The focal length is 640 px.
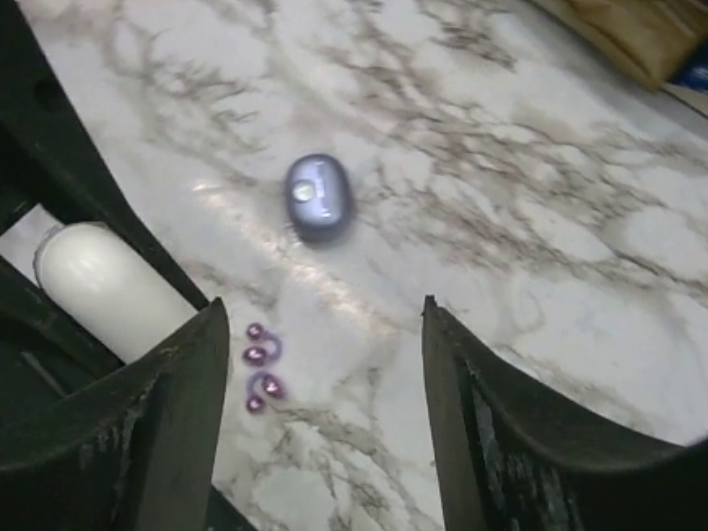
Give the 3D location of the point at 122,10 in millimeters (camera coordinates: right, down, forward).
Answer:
(-199, -219, 536)

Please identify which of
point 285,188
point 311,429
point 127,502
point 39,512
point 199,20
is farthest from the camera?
point 199,20

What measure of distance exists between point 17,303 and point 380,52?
406 mm

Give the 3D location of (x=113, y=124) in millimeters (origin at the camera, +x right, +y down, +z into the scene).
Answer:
(-193, -113, 505)

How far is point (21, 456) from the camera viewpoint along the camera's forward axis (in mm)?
69

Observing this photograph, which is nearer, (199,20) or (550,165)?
(550,165)

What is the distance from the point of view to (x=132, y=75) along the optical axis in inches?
20.36

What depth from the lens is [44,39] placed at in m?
0.532

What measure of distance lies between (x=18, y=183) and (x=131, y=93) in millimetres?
332

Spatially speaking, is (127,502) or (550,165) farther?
(550,165)

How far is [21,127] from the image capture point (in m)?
0.164

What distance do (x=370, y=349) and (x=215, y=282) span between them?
0.122m

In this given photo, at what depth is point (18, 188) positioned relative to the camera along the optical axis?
21.0cm

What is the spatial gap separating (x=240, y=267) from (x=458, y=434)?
374 mm

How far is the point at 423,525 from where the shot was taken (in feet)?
1.351

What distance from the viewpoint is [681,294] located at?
44.5 cm

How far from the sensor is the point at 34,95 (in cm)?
16.7

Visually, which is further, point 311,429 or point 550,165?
point 550,165

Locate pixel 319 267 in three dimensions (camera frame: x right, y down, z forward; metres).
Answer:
(-0.025, 0.001, 0.463)

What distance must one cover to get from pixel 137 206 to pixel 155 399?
1.362 ft

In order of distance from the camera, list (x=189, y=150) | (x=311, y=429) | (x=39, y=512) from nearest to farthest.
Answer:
1. (x=39, y=512)
2. (x=311, y=429)
3. (x=189, y=150)

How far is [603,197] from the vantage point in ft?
1.532

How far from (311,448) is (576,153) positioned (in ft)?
0.944
